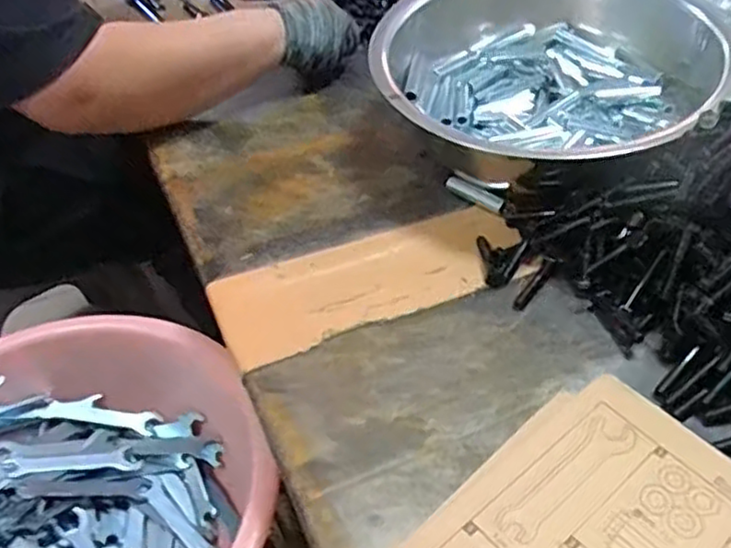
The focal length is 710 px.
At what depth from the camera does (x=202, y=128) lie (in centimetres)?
82.3

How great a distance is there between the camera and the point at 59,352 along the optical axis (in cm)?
70.5

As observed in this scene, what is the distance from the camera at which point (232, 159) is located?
774 mm

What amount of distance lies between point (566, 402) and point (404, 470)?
0.122 meters

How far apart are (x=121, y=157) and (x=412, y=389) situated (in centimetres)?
58.0

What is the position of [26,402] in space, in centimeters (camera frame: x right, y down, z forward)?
(-32.3, 12.3, 69.7)

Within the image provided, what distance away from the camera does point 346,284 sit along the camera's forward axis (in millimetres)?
613

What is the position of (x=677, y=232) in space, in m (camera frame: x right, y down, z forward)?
(0.245, -0.033, 0.548)

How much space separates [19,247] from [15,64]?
0.331 meters

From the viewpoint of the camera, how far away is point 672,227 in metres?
0.550

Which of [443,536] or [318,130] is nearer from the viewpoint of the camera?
[443,536]

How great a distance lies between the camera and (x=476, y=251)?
635 mm

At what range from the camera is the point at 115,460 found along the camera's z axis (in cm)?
69.2

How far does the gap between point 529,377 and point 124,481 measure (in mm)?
398

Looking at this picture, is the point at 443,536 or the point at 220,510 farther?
the point at 220,510

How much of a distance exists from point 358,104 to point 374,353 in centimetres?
40.7

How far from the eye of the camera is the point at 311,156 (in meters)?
0.778

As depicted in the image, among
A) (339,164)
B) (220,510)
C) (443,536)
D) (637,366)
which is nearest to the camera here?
(443,536)

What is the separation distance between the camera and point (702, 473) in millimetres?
441

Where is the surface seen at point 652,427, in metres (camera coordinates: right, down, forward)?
(0.194, 0.104, 0.468)

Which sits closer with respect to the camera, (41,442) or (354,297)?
(354,297)

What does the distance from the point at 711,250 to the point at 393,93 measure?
0.313m

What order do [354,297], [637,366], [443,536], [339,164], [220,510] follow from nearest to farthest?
1. [443,536]
2. [637,366]
3. [354,297]
4. [220,510]
5. [339,164]
